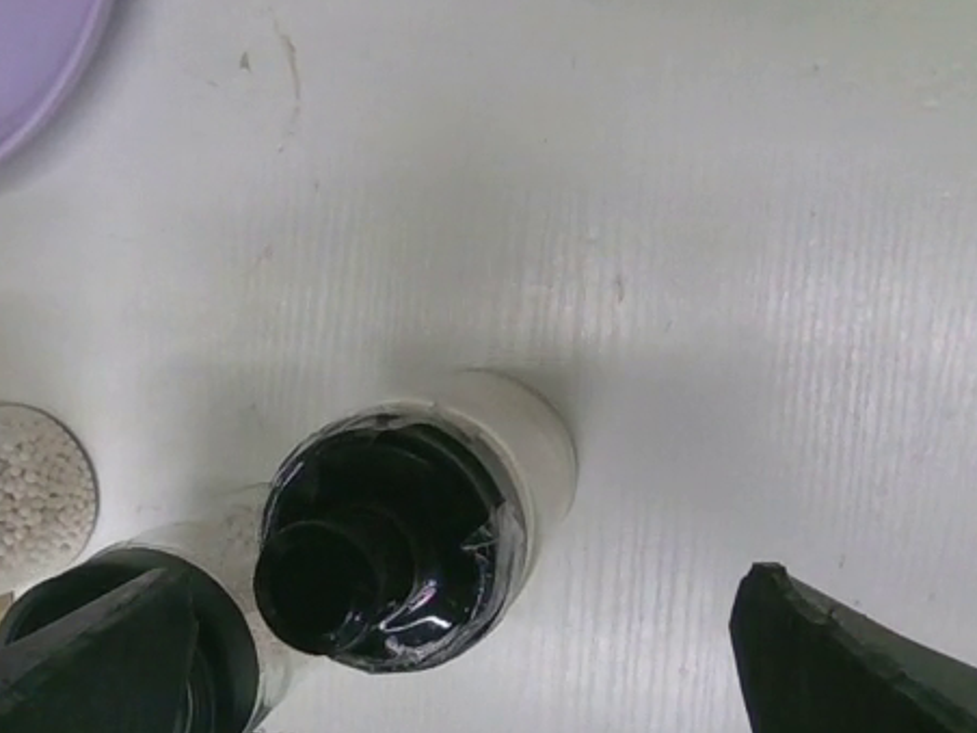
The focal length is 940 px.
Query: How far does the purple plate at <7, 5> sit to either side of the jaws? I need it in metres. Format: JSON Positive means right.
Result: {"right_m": -0.153}
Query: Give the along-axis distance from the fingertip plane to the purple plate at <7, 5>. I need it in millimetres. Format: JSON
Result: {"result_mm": 236}
